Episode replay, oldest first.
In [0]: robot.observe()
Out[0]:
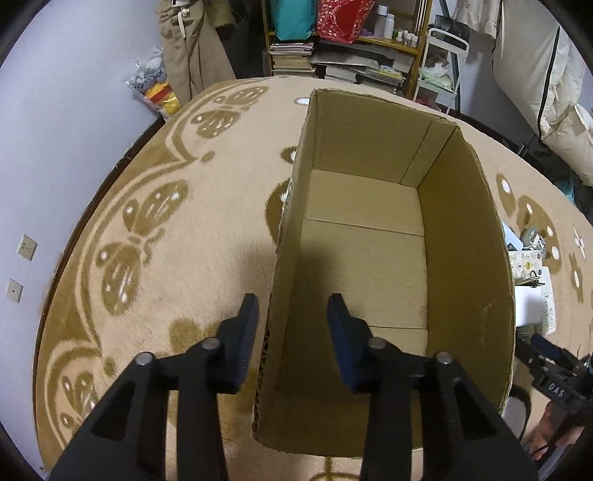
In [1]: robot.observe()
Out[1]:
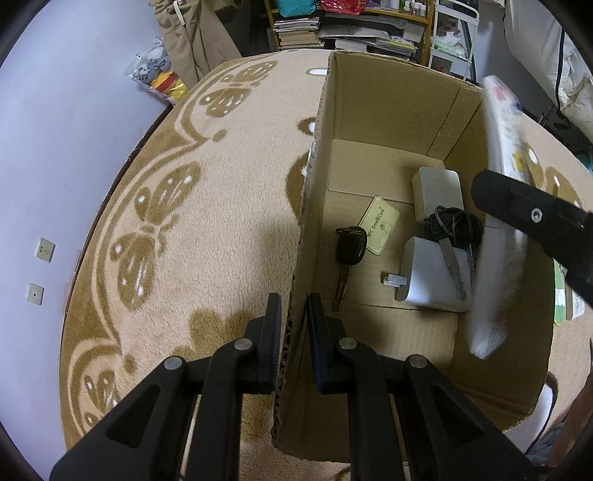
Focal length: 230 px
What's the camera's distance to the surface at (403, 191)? 0.199 m
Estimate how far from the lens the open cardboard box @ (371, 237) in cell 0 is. 0.224 m
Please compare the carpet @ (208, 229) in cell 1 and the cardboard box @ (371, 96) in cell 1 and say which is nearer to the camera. The cardboard box
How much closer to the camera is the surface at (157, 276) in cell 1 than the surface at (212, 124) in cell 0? 0.128 m
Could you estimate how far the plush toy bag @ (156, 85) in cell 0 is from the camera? 0.721 m
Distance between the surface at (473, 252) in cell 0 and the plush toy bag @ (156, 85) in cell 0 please 1.206 m
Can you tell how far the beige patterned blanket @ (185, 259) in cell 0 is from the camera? 0.222 m
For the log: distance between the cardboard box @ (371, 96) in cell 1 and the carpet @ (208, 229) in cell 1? 0.199 m
